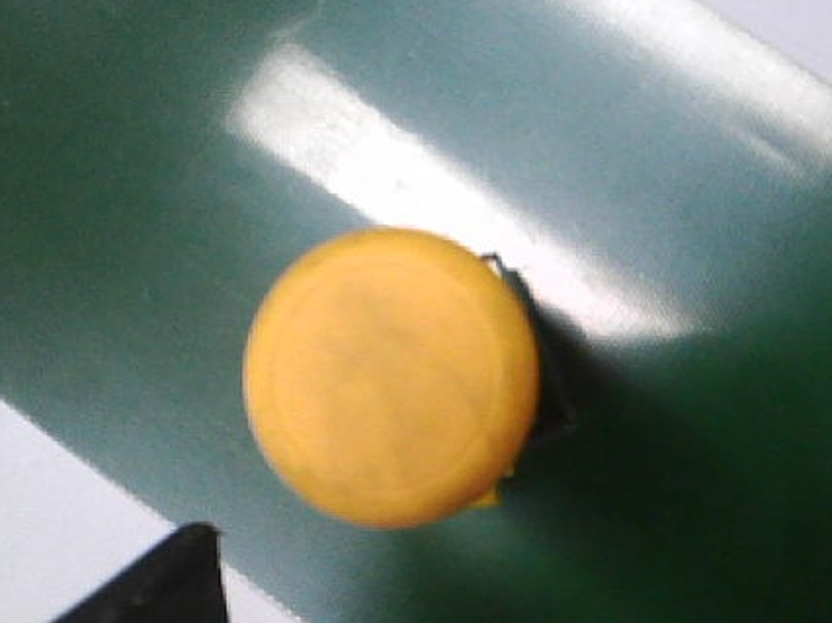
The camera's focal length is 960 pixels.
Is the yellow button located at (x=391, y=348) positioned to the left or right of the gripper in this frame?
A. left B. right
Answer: A. left
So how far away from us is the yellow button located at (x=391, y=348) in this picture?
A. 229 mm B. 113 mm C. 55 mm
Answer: B. 113 mm
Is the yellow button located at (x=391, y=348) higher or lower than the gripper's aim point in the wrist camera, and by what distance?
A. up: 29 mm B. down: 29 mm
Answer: A. up: 29 mm
